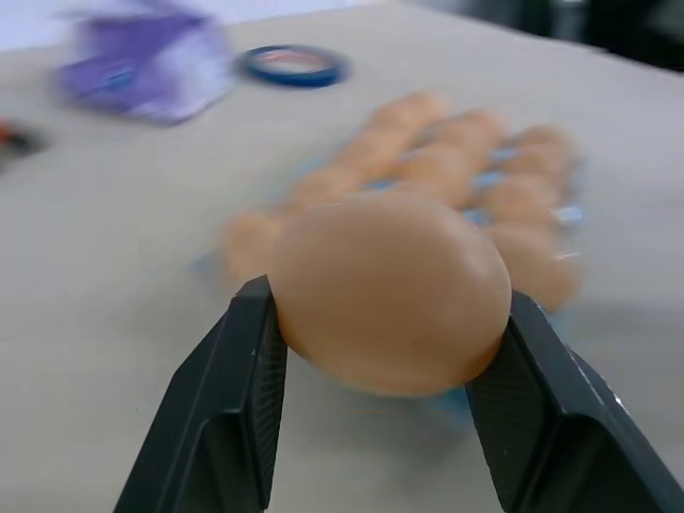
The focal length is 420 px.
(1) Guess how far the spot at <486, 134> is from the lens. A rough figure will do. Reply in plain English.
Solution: About 297 mm from the camera.
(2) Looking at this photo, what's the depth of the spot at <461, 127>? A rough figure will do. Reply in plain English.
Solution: About 287 mm from the camera.
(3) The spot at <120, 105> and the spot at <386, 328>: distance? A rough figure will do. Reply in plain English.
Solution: Approximately 370 mm.
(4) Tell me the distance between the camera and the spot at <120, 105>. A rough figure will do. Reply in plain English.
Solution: Approximately 353 mm.
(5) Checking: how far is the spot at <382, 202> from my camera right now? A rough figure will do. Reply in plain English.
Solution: Close to 77 mm.
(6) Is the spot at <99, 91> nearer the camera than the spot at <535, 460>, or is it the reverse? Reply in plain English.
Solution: The spot at <535, 460> is nearer the lens.
